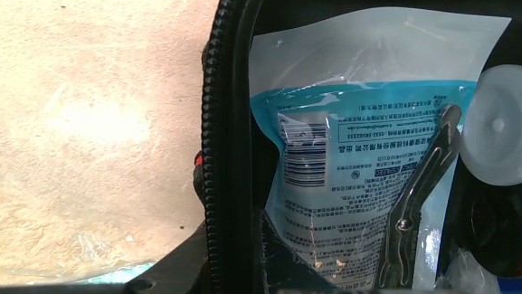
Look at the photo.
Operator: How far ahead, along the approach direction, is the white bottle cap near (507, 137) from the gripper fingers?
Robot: Roughly 1.9 centimetres
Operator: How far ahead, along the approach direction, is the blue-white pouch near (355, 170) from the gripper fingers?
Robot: Roughly 1.0 centimetres
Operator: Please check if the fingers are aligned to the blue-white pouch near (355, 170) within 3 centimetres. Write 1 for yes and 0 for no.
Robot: 0
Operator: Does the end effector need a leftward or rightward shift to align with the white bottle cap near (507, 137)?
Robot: Right
